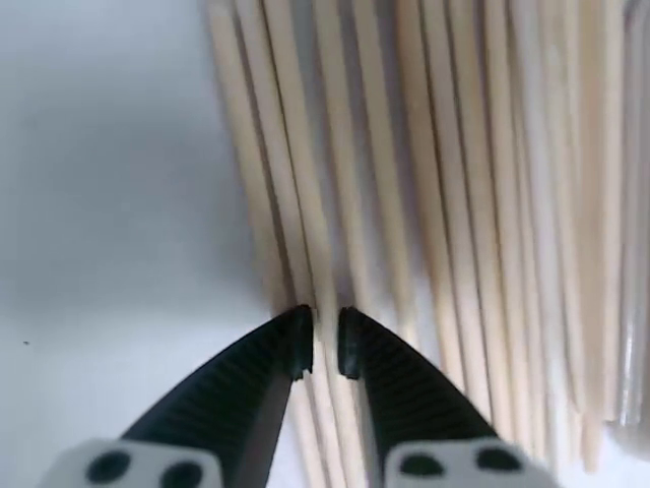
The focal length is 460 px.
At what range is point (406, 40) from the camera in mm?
123

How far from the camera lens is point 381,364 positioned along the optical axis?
0.11m

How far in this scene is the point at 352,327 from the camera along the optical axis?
121 mm

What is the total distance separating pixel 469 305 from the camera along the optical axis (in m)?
0.14

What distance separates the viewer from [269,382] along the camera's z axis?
100 mm

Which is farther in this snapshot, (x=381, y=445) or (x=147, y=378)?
(x=147, y=378)

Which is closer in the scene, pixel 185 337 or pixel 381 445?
pixel 381 445

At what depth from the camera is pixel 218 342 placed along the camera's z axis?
13.8 cm

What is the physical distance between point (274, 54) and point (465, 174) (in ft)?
0.21

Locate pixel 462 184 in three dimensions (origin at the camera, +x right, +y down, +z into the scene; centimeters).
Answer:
(3.8, -1.8, 13.7)

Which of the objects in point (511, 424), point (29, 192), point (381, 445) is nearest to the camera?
point (381, 445)

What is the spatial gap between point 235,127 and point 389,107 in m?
0.04

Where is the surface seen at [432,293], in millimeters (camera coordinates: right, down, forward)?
(32, 16, 149)

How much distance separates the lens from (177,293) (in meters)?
0.13

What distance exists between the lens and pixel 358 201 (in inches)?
5.34

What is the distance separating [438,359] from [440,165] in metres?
0.06

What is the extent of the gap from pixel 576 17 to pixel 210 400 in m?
0.13

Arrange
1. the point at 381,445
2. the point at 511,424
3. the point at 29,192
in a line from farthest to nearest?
the point at 511,424
the point at 29,192
the point at 381,445

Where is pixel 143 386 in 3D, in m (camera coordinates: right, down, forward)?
(-0.058, 0.043, 0.138)

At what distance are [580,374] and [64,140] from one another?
0.17 metres

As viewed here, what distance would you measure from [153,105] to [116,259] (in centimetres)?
4.3

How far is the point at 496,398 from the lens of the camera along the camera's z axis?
0.510 feet

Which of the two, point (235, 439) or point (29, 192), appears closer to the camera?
point (235, 439)
